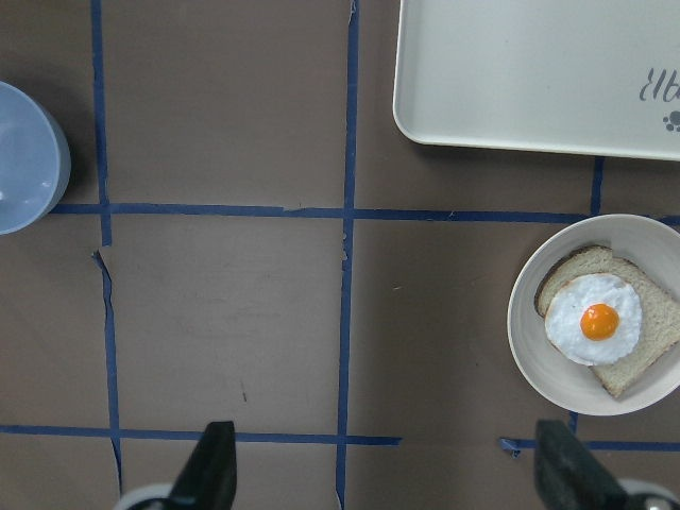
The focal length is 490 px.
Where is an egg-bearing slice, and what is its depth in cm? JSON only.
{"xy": [593, 318], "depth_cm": 46.4}
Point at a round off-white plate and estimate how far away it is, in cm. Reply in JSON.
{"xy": [641, 239], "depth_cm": 47.2}
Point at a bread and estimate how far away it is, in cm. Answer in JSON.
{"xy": [660, 334], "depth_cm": 47.7}
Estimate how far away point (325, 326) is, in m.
0.501
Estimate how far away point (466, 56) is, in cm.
45.8
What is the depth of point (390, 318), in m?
0.499
